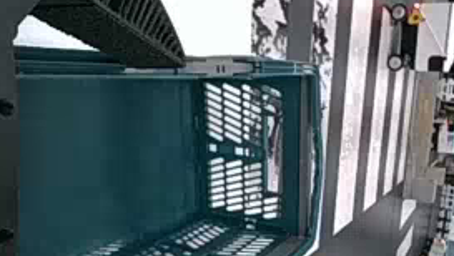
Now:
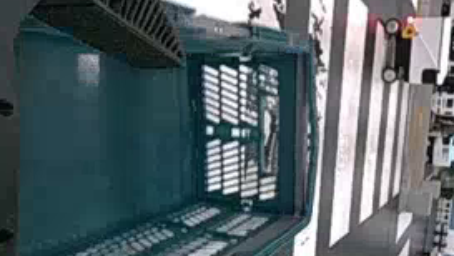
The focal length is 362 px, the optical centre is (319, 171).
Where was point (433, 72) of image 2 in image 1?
[439, 59]
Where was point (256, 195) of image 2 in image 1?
[260, 214]
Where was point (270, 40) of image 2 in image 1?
[273, 73]
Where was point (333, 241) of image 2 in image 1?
[337, 230]
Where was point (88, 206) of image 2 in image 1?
[92, 235]
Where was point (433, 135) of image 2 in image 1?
[438, 122]
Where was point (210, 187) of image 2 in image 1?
[214, 203]
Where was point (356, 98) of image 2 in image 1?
[361, 87]
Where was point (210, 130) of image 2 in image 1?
[213, 148]
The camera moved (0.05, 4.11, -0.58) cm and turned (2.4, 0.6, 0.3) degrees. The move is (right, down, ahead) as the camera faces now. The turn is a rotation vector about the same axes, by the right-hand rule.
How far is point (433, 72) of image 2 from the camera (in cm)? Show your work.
Same point in image 1: (439, 59)
Lens distortion: small
Corrected for the turn = (439, 59) rotated by (-2.4, -0.6, -0.3) degrees = (433, 75)
Disparity in y = 75 - 72 = 3 px, too small to triangulate
Depth ~ 403.9 cm
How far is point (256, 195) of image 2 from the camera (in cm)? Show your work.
Same point in image 1: (260, 214)
Lens distortion: small
Corrected for the turn = (260, 214) rotated by (-2.4, -0.6, -0.3) degrees = (256, 230)
Disparity in y = 230 - 195 = 35 px
Pixels from centre = 230 - 171 = 59 px
Depth = (focal length * move down - pixels from centre * move ahead) / disparity = (362 * 4.11 - 59 * (-0.58)) / 35 = (1487.82 - (-34.22)) / 35 = 1522.04 / 35 = 43.5 cm
